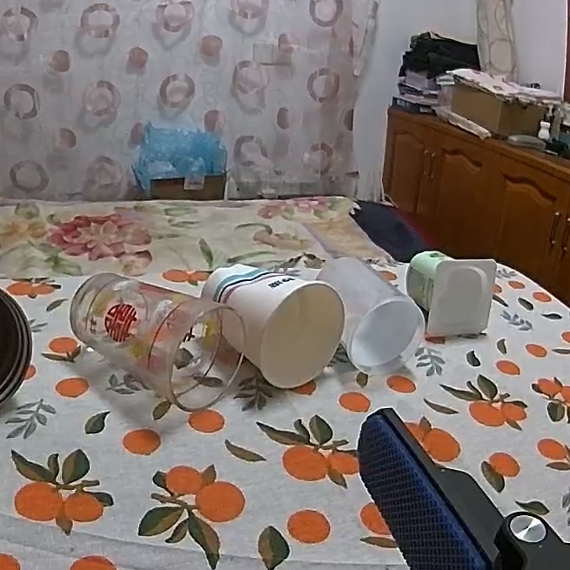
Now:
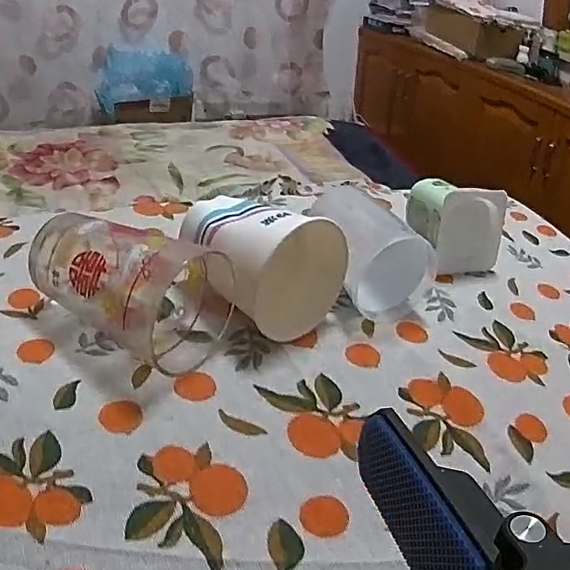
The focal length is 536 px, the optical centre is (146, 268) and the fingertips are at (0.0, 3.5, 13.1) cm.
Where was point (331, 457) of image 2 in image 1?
[319, 481]
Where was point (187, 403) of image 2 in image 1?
[199, 434]
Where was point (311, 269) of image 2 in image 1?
[312, 327]
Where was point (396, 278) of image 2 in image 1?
[388, 337]
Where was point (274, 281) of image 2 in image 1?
[277, 335]
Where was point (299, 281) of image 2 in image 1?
[301, 337]
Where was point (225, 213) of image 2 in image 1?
[241, 278]
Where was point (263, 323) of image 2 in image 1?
[266, 370]
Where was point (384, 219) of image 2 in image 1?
[379, 286]
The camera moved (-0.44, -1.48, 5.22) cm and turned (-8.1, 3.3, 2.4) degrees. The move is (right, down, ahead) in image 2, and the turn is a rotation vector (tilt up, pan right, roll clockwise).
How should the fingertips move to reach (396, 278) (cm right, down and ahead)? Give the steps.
In image 1: (388, 337)
Lens distortion: large, but it mostly cancels out here
Without the rotation = (388, 337) rotated by (8.1, -3.3, -2.4) degrees = (351, 251)
Parallax in x = 351 - 396 = -45 px
Pixels from centre = 351 - 146 = 205 px
Depth = (focal length * move right - pixels from centre * move ahead) / parallax = (536 * (-0.44) - 205 * 5.22) / (-45) = (-235.84 - 1070.1) / (-45) = -1305.94 / (-45) = 29.0 cm
Right of the camera ≈ 14.6 cm
Down from the camera ≈ 0.6 cm
From the fingertips = (right, down, depth) - fingertips = (14.6, 0.6, 29.0) - (0.0, 3.5, 13.1) = (14.6, -2.9, 15.9) cm
Between the fingers? no
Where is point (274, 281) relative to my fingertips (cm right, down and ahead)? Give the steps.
In image 1: (277, 335)
Lens distortion: small
Without the rotation = (277, 335) rotated by (8.1, -3.3, -2.4) degrees = (245, 254)
Parallax in x = 245 - 274 = -29 px
Pixels from centre = 245 - 146 = 99 px
Depth = (focal length * move right - pixels from centre * move ahead) / parallax = (536 * (-0.44) - 99 * 5.22) / (-29) = (-235.84 - 516.78) / (-29) = -752.62 / (-29) = 26.0 cm
Right of the camera = (x - centre x) * depth / focal length = (274 - 146) * 26.0 / 536 = 6.2 cm
Down from the camera = (y - centre y) * depth / focal length = (281 - 268) * 26.0 / 536 = 0.6 cm
From the fingertips = (right, down, depth) - fingertips = (6.2, 0.6, 26.0) - (0.0, 3.5, 13.1) = (6.2, -2.9, 12.9) cm
Between the fingers? no
